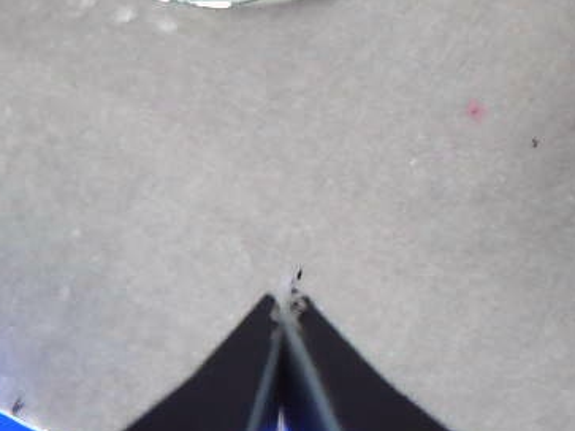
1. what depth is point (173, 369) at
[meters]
0.385
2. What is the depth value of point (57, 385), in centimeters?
38.6
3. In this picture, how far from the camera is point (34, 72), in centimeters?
39.8
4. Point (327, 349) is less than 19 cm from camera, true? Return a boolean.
true
